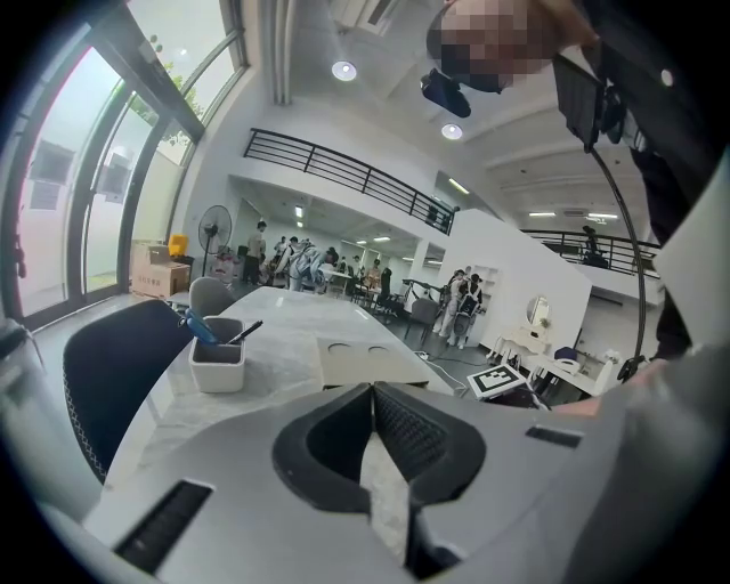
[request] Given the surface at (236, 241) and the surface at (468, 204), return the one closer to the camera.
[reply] surface at (236, 241)
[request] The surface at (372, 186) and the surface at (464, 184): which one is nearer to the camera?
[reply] surface at (372, 186)
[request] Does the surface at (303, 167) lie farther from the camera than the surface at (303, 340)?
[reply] Yes
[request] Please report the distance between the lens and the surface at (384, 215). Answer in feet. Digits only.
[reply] 13.5
